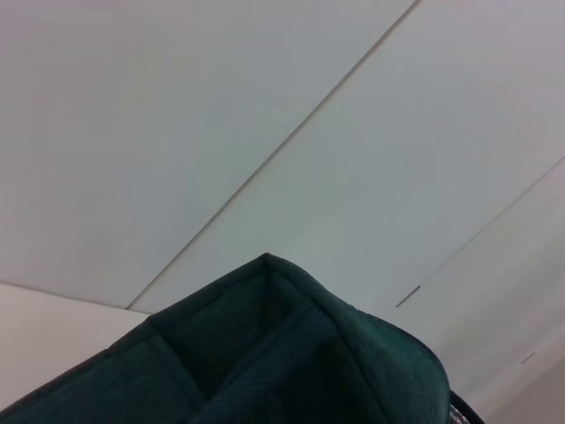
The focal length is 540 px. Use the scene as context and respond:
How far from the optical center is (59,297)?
1.349ft

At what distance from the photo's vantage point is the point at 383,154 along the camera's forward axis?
0.470 meters

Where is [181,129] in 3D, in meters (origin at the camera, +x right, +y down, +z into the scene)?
(-0.063, -0.056, 0.354)

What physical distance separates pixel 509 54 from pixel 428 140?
0.094 m

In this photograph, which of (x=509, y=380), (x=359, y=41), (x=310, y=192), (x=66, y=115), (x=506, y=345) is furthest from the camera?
(x=509, y=380)

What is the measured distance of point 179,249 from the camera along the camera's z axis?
43.8 cm

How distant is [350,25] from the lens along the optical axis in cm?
35.6

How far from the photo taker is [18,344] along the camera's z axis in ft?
1.133

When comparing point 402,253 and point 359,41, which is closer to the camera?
point 359,41

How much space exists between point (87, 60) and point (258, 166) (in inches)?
6.05

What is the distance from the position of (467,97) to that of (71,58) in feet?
1.074

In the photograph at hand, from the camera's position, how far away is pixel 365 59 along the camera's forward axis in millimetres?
384

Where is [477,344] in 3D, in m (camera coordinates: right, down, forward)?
(0.365, 0.237, 0.989)

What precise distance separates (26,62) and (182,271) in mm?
227

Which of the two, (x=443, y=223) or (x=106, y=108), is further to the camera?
(x=443, y=223)

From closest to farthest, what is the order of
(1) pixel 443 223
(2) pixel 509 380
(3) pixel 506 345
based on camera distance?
(1) pixel 443 223, (3) pixel 506 345, (2) pixel 509 380

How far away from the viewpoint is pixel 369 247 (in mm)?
574

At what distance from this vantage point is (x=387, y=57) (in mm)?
393

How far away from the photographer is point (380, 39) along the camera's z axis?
0.377m

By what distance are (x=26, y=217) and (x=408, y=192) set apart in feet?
1.128

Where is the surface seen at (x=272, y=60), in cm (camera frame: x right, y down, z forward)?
(-0.3, -9.9, 34.8)

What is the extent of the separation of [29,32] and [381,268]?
1.483 feet

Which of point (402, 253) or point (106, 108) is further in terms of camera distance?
point (402, 253)
